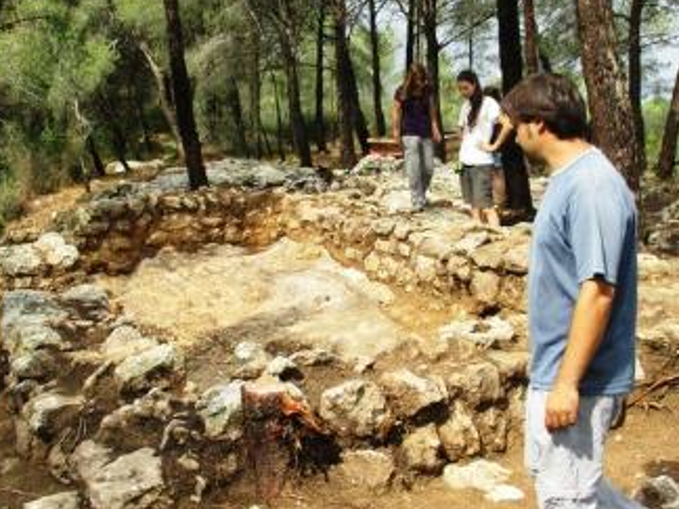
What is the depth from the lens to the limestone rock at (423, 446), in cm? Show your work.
Edge pixels: (426, 424), (425, 474)
True size across the line of sight ≈ 25.9 cm
Size in the image = √((426 − 425)² + (474 − 424)²) = 50 px
Focal length ≈ 710 px
Depth = focal length × true size / size in the image = 710 × 25.9 / 50 = 367.8 cm
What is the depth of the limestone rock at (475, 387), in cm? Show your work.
Edge pixels: (447, 384), (502, 384)
True size across the line of sight ≈ 30.8 cm
Size in the image = 502 − 447 = 55 px
Depth = focal length × true size / size in the image = 710 × 30.8 / 55 = 397.6 cm
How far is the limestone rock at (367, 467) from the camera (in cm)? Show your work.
Edge pixels: (337, 469), (396, 469)
True size across the line of sight ≈ 29.1 cm
Size in the image = 396 − 337 = 59 px
Depth = focal length × true size / size in the image = 710 × 29.1 / 59 = 350.2 cm
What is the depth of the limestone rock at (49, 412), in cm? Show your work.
Edge pixels: (22, 410), (82, 410)
True size across the line of sight ≈ 34.1 cm
Size in the image = 82 − 22 = 60 px
Depth = focal length × true size / size in the image = 710 × 34.1 / 60 = 403.5 cm
